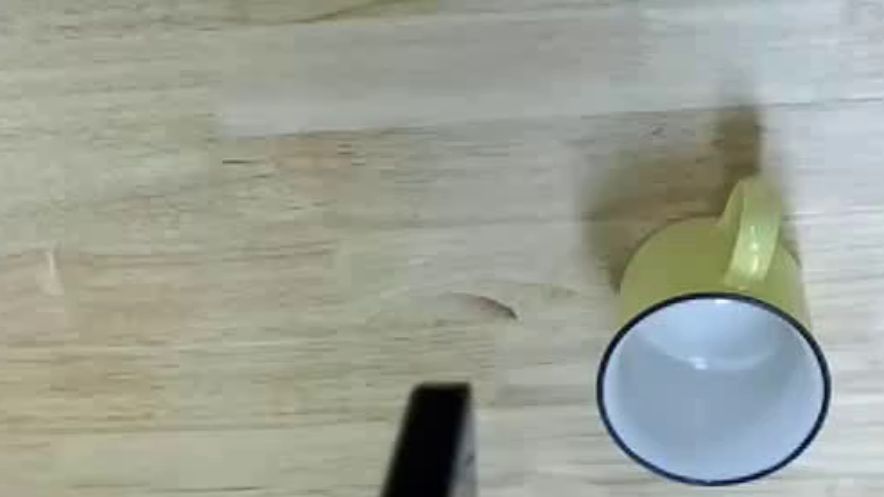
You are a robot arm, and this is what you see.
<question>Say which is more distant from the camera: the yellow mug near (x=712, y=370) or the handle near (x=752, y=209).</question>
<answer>the yellow mug</answer>
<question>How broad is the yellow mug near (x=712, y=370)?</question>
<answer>9.2cm</answer>
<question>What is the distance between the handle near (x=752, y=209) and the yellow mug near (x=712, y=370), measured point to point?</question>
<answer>11.9cm</answer>
